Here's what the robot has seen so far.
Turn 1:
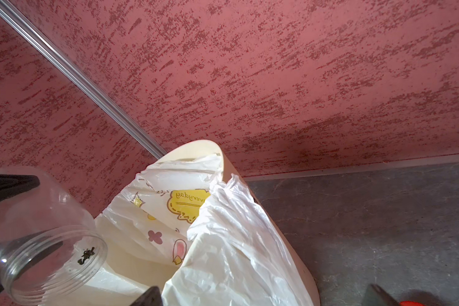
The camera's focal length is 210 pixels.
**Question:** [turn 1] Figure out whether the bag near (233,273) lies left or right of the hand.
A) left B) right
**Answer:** A

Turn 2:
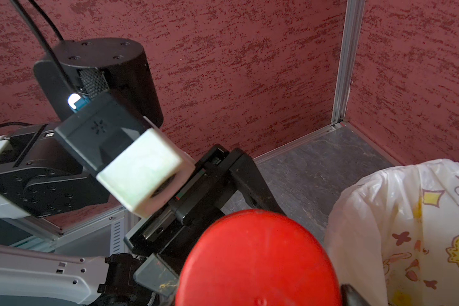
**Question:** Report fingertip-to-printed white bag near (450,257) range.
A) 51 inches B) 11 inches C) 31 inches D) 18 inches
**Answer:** B

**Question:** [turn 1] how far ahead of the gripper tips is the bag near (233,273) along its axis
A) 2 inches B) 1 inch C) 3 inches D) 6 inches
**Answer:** A

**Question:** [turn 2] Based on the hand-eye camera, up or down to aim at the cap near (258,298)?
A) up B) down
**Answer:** A

